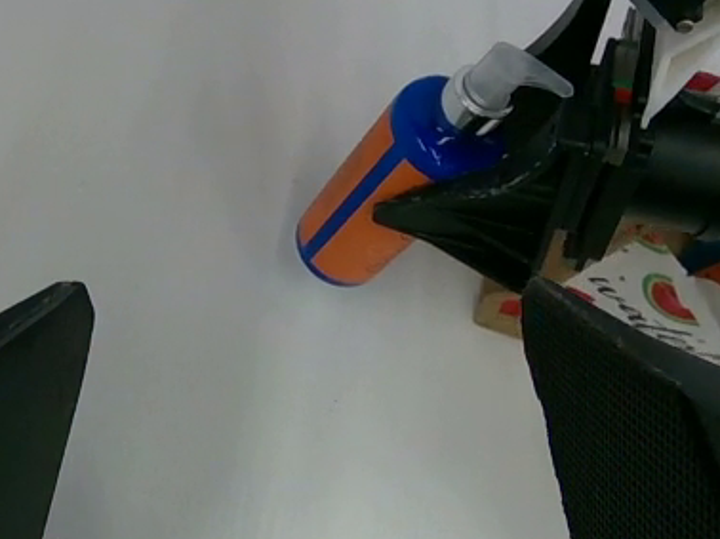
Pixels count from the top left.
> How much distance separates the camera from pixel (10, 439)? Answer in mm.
110 mm.
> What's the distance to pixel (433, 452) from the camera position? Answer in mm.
468 mm.
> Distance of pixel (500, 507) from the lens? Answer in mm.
472 mm.
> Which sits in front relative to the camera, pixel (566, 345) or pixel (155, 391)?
Pixel (566, 345).
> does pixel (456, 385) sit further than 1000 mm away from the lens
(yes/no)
No.
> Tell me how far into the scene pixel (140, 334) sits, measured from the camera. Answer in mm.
432 mm.
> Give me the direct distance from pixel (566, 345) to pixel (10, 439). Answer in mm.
90 mm.
